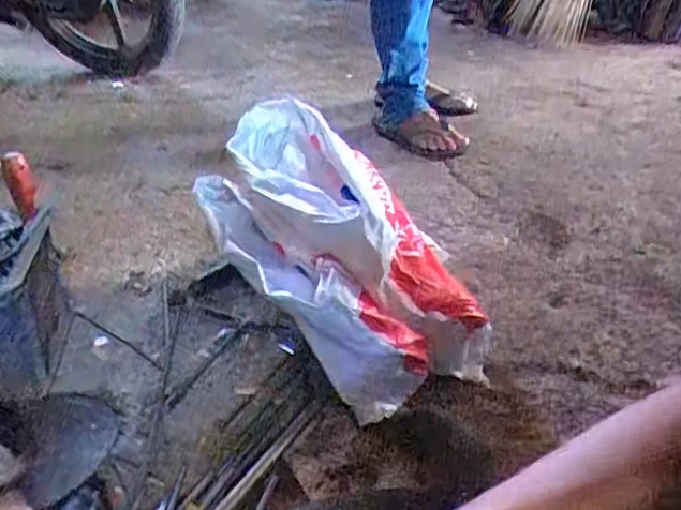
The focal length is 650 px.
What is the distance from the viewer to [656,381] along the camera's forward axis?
0.821 m

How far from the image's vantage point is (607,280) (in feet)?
3.283

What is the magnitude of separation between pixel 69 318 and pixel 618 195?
968 millimetres

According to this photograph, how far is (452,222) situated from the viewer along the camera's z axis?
3.817 feet

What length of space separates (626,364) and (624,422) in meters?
0.565

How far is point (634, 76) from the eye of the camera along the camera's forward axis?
175.4 cm

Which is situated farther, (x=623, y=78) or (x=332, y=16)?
(x=332, y=16)

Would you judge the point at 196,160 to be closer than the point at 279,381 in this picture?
No

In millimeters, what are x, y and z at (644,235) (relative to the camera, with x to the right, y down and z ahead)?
(517, -34, 1114)

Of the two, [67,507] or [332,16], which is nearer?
[67,507]

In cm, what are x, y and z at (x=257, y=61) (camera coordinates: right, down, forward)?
(-24.0, -56.3, 190.3)

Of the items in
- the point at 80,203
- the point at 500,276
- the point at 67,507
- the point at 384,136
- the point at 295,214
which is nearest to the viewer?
the point at 67,507

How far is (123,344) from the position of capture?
0.888 metres

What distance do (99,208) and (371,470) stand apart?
0.793 m

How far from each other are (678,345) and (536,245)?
296 mm

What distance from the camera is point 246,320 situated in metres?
0.907

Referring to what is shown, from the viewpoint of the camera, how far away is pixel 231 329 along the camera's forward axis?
2.930ft

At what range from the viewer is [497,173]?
4.407 feet

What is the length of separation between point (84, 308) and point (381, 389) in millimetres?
476

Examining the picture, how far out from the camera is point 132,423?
2.425 feet

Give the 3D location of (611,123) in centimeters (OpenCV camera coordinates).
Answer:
(59.0, -28.6, 142.2)

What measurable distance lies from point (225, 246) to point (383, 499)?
365mm

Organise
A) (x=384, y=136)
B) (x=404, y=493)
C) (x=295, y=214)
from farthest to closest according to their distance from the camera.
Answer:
(x=384, y=136) → (x=295, y=214) → (x=404, y=493)
